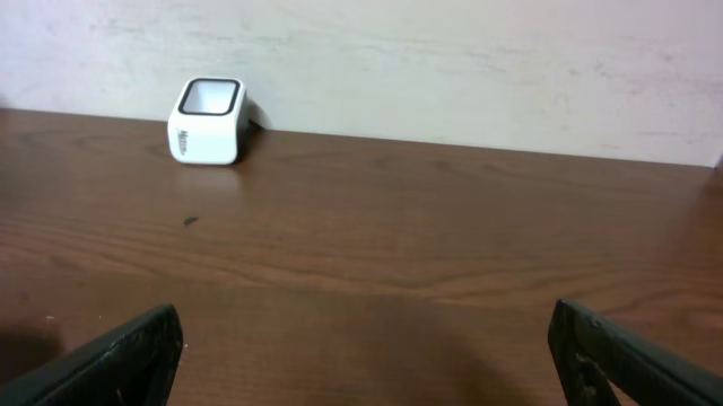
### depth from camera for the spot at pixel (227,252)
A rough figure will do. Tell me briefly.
Estimated at 352 mm.

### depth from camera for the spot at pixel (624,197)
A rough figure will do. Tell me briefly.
Estimated at 492 mm.

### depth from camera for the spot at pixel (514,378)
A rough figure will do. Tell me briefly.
Estimated at 258 mm.

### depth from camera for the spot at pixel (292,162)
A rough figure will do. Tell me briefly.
Estimated at 516 mm.

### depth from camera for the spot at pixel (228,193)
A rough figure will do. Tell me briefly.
Estimated at 440 mm.

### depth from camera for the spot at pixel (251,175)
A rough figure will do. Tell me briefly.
Estimated at 478 mm.

